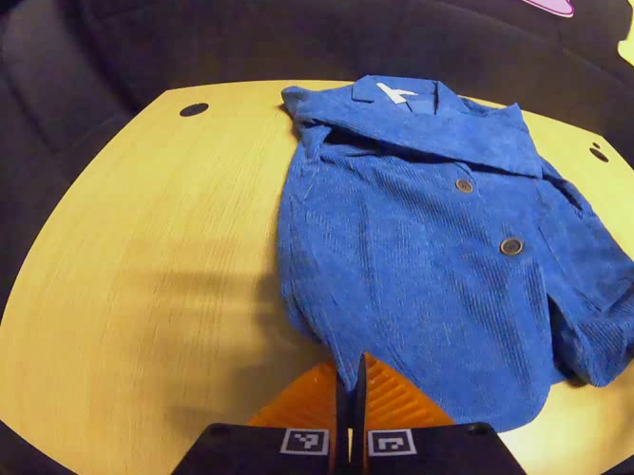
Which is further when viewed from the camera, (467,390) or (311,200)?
(311,200)

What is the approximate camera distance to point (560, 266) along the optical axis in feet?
0.763

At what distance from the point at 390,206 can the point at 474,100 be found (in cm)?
44.2

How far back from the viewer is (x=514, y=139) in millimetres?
352

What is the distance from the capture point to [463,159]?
1.042 ft

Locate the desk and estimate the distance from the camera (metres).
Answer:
(142, 285), 0.240 metres

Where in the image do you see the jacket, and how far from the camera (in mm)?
[425, 256], 246 mm

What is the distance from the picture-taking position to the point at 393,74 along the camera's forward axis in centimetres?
50.9

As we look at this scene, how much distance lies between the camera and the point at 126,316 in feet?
0.720

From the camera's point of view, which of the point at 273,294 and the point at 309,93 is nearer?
the point at 273,294

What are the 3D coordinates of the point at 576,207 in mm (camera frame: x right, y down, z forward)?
(329, -51, 283)

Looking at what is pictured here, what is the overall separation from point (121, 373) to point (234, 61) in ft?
1.934

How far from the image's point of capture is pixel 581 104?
1.420 feet

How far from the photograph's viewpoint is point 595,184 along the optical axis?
1.181ft

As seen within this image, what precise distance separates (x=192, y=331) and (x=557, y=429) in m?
0.314

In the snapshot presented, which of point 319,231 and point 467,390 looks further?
point 319,231

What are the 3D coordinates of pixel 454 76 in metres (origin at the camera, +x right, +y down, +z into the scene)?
(0.262, -0.373, 0.482)

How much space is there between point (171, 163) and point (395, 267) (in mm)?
315

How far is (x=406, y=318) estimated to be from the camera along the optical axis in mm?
209
